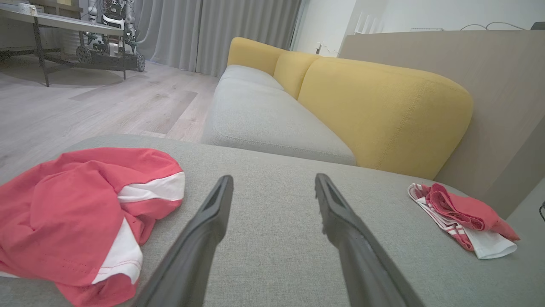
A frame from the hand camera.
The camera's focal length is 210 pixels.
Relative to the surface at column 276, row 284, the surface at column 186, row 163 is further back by 0.160 m.
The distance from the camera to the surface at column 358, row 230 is 0.072 m.
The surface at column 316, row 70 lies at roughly 1.398 m from the camera.
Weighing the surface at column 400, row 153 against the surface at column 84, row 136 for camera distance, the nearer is the surface at column 400, row 153.
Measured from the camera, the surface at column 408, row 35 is 1.097 m away.
